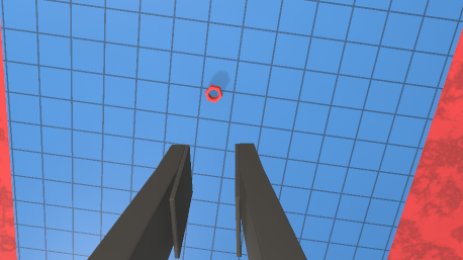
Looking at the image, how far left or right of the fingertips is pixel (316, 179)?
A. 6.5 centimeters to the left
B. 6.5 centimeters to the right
B. 6.5 centimeters to the right
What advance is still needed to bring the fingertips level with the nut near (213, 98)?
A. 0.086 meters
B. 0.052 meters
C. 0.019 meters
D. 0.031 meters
A. 0.086 meters
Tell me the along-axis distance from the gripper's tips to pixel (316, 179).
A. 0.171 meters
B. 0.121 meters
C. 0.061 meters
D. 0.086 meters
D. 0.086 meters
